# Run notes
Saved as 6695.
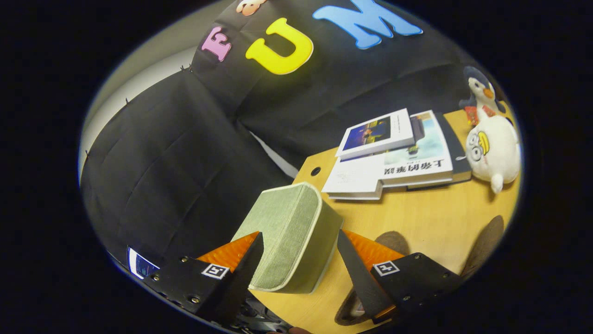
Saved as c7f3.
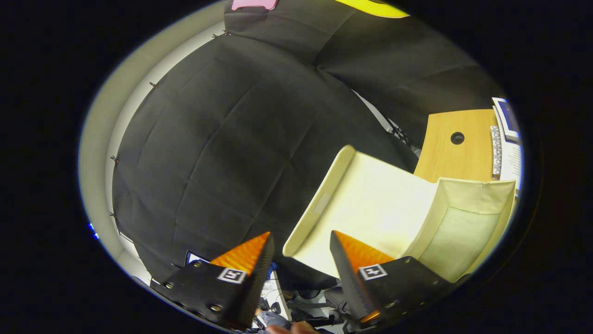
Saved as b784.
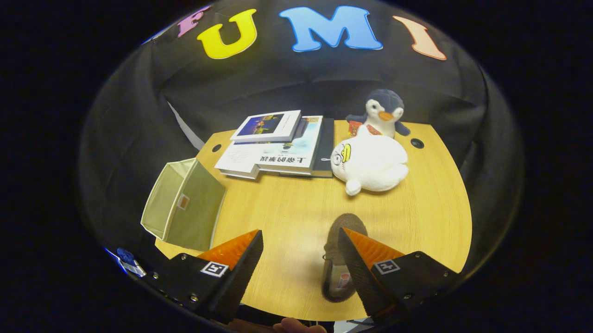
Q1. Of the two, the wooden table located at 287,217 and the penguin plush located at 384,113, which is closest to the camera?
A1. penguin plush

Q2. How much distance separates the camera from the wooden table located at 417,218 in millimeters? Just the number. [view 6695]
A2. 231

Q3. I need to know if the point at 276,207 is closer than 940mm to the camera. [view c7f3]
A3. yes

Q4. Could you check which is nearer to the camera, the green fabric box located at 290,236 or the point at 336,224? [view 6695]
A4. green fabric box located at 290,236

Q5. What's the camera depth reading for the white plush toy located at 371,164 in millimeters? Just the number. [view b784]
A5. 309

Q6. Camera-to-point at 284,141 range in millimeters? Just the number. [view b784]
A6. 457

